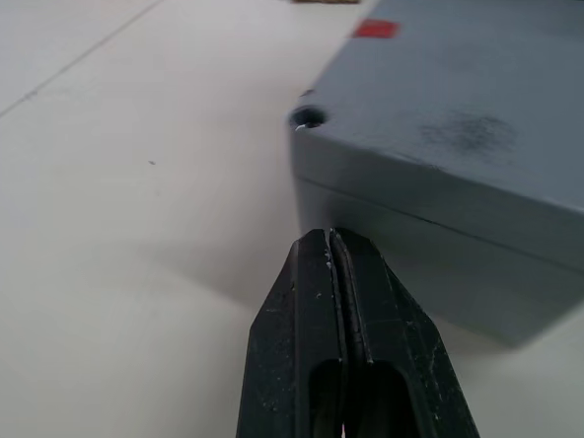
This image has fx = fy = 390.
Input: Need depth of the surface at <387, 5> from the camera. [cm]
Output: About 10.8 centimetres.
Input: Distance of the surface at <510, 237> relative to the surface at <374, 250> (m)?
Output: Around 0.026 metres.
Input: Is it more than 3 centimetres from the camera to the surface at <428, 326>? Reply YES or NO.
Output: YES
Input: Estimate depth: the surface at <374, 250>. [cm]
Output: Its depth is about 8.0 centimetres.
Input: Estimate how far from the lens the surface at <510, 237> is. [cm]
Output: Close to 7.5 centimetres.
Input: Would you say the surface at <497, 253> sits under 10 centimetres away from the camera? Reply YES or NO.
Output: YES
